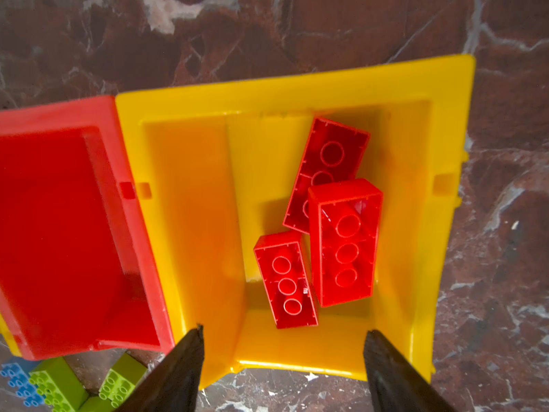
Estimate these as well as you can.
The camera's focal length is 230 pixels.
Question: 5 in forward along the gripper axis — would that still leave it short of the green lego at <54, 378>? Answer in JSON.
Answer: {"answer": false}

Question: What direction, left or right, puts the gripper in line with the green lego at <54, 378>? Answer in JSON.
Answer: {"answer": "left"}

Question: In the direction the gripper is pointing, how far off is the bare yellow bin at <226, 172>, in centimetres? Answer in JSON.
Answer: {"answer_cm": 9}

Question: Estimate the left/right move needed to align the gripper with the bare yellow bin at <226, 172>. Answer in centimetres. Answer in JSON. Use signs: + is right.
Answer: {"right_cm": -3}

